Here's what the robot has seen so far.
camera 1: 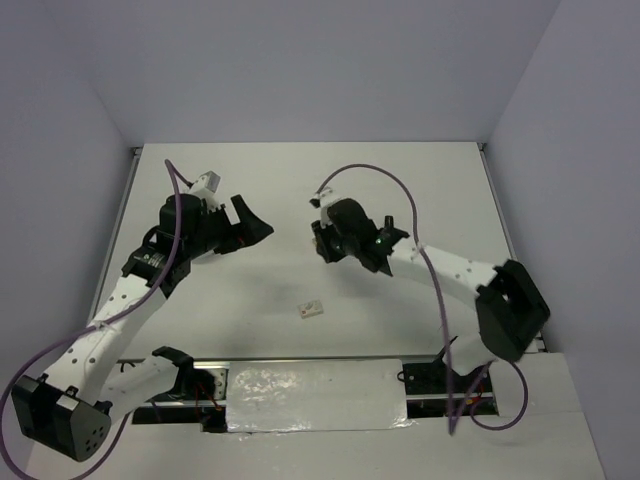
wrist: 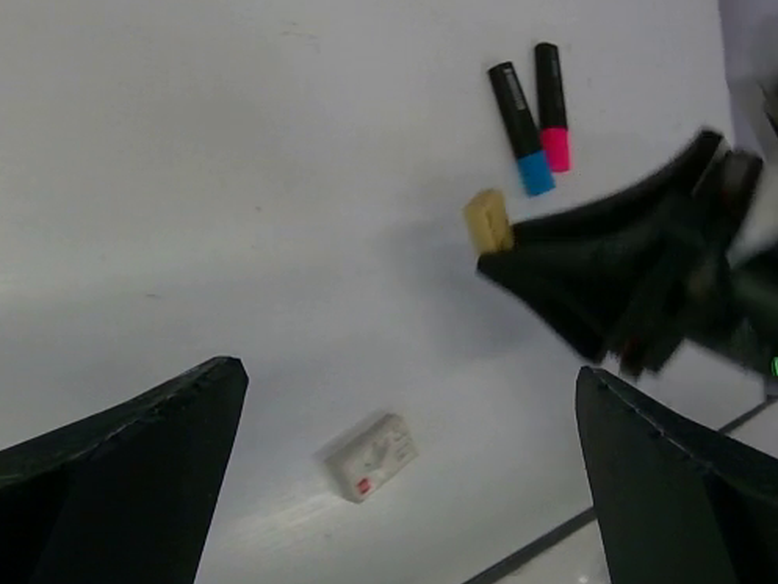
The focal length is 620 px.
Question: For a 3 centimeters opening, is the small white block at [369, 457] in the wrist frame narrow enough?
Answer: no

